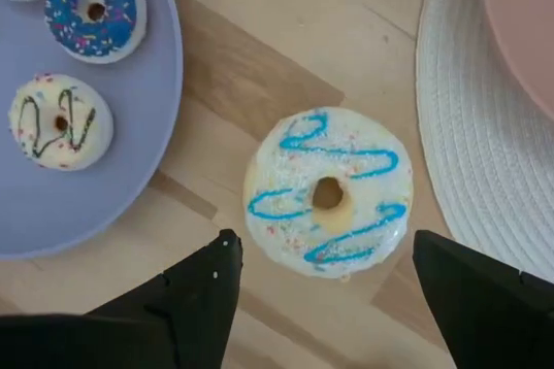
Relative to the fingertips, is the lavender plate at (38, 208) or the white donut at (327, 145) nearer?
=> The white donut.
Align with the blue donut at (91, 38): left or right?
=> Left.
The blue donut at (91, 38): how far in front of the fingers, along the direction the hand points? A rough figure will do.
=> 0.08 metres.
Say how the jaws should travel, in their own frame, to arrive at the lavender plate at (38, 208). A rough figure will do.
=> 0.15 metres to the left, then 0.02 metres down, then 0.07 metres forward.
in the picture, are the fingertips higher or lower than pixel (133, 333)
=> Higher.
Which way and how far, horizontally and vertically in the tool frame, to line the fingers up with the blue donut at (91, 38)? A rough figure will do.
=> 0.11 metres to the left, then 0.07 metres up.
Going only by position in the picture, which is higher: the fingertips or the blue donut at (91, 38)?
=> The blue donut at (91, 38).
